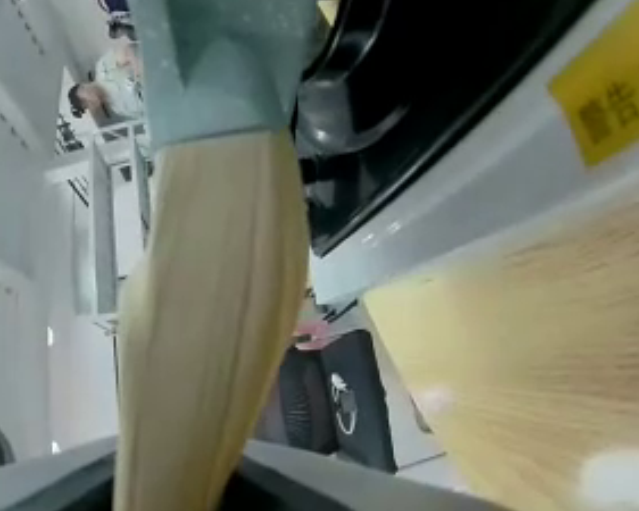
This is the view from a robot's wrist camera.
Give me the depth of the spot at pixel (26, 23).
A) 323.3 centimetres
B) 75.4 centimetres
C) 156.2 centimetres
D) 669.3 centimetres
A
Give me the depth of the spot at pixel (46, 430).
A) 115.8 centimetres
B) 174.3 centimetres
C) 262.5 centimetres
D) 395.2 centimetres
C
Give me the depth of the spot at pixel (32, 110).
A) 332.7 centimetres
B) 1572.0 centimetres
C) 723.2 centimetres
A
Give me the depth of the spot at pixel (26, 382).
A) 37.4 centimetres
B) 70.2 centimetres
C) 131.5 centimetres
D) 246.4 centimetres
D
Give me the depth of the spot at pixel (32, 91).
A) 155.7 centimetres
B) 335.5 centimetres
B
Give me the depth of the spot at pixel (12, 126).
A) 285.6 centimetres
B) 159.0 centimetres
A
